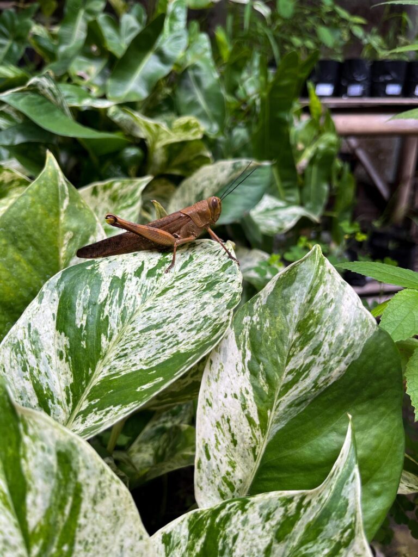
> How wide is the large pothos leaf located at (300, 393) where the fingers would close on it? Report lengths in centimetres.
7.5 centimetres
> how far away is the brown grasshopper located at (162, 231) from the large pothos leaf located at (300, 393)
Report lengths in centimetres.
8.9 centimetres
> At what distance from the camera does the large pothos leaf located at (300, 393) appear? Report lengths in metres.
0.230 metres
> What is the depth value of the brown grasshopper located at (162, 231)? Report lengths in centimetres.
28.0 centimetres
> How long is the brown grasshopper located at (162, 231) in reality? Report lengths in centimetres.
8.0 centimetres
